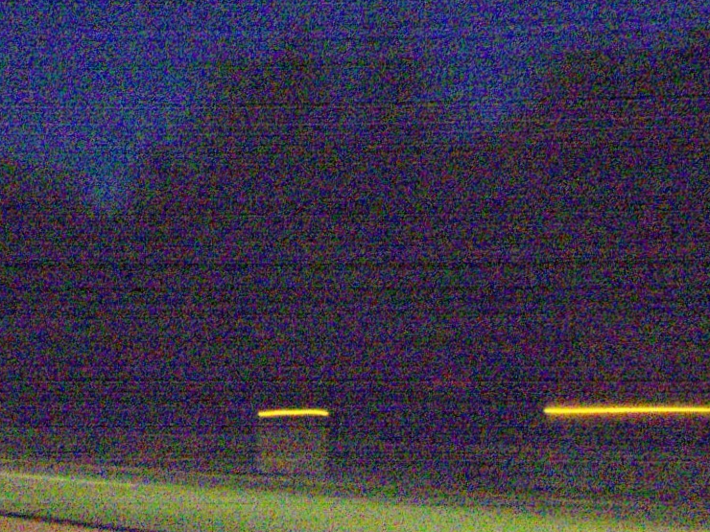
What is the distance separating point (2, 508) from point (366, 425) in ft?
53.8

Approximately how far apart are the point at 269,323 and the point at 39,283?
14171mm

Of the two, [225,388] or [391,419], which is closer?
[391,419]

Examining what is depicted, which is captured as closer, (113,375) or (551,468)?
(551,468)

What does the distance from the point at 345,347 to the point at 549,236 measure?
6573mm

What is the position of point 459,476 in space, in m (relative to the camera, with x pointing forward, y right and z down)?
(21.98, 2.31, 4.64)

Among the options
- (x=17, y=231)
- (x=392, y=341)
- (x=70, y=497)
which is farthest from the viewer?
(x=17, y=231)

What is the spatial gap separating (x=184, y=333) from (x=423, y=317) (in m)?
7.98

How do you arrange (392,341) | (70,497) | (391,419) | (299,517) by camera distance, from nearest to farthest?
(299,517) < (70,497) < (391,419) < (392,341)

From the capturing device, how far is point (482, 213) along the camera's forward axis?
3048cm

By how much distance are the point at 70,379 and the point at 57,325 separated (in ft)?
8.62

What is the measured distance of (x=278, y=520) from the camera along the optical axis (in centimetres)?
1210

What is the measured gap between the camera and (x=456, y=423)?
27809 mm

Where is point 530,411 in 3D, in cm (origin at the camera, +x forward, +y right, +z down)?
(2596, 450, 375)

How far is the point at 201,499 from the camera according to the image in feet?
49.0

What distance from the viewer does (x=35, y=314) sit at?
1620 inches

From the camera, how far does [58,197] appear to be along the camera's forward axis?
2002 inches

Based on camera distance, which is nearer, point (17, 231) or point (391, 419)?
point (391, 419)

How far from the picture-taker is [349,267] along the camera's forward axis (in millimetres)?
32421

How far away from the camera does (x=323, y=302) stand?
3173cm

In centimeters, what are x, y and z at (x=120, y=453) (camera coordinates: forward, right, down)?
(2797, -706, 548)

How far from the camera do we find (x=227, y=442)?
1038 inches

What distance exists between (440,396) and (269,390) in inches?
219
